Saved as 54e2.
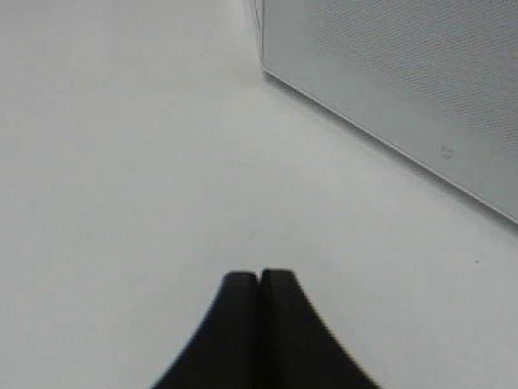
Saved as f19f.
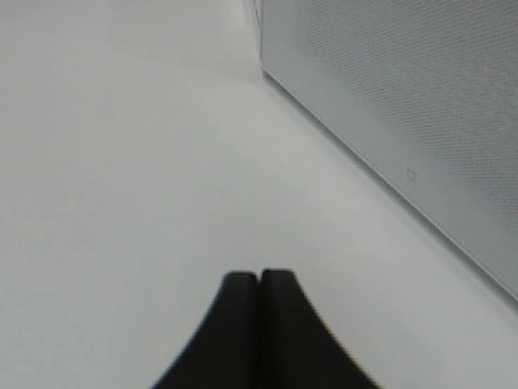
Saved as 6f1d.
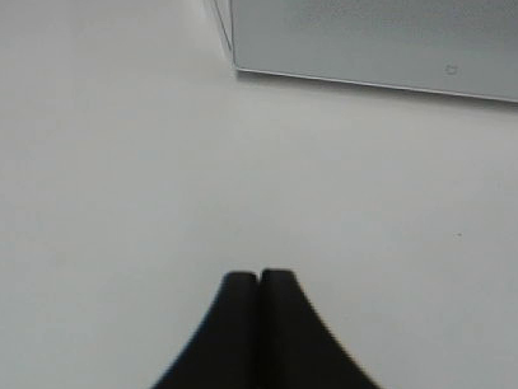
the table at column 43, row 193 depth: 47 cm
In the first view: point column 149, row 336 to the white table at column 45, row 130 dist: 21 cm
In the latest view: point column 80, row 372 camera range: 38 cm
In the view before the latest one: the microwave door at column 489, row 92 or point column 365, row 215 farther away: point column 365, row 215
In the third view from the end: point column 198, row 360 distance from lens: 9 cm
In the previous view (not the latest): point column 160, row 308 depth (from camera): 40 cm
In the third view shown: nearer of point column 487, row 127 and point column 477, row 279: point column 477, row 279
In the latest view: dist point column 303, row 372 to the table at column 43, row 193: 42 cm
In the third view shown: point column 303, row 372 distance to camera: 8 cm
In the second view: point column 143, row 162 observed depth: 48 cm
